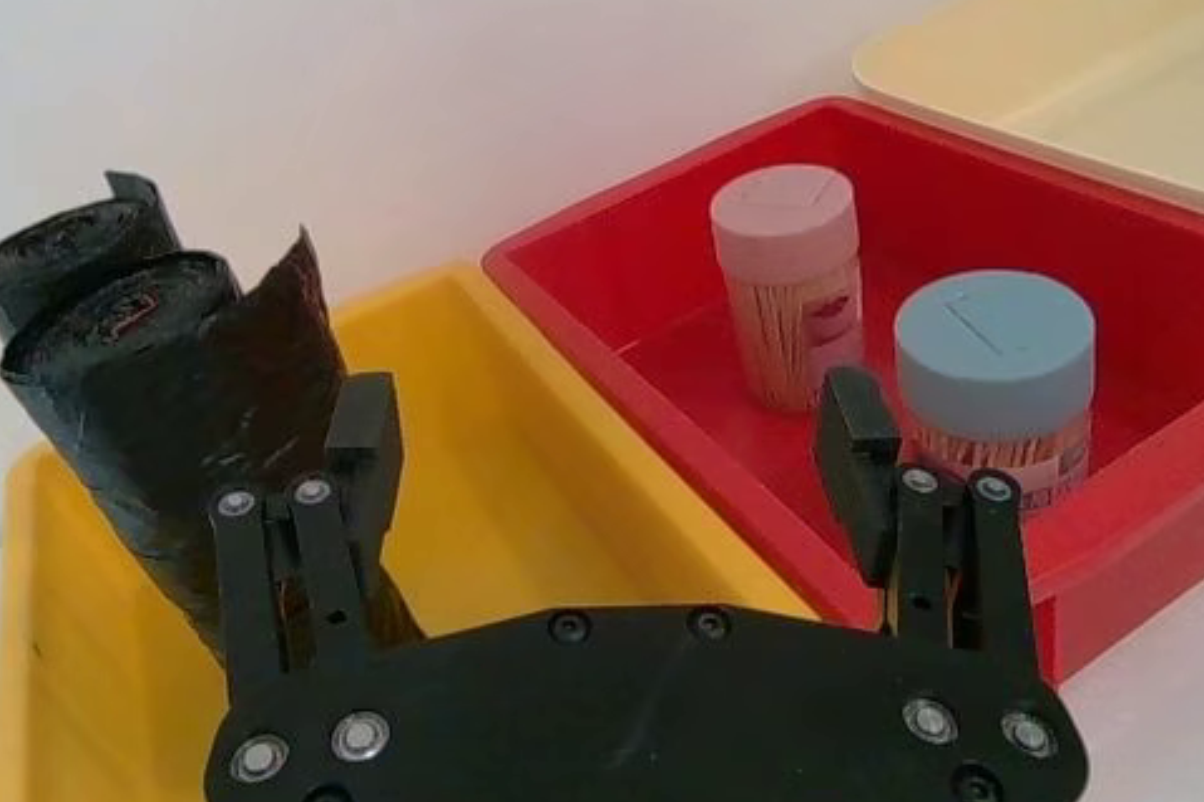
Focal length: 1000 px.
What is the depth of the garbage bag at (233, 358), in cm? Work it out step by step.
Physical span ≈ 6.1 cm
Edge pixels: (78, 474), (322, 293)
Span in the image = √((322 - 78)² + (474 - 293)²) = 304 px
Distance = focal length · physical span / span in the image = 1000 · 6.1 / 304 = 20.1 cm
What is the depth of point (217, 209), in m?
0.423
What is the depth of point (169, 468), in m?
0.193
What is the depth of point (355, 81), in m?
0.427
